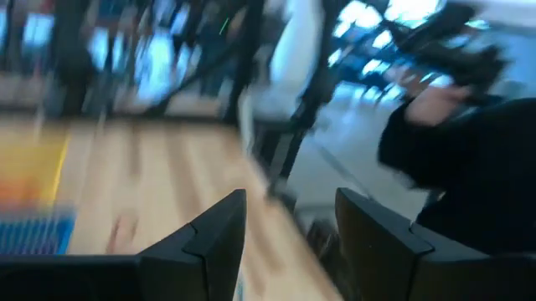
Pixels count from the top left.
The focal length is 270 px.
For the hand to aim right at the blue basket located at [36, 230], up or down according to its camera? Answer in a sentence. In the gripper's camera frame, the direction toward the blue basket is down.
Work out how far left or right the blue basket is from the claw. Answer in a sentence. With respect to the gripper tips, the lateral displacement of the blue basket is 27.1 cm left.
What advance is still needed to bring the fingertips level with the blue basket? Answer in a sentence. The gripper's remaining advance to be level with the blue basket is 15.5 cm.
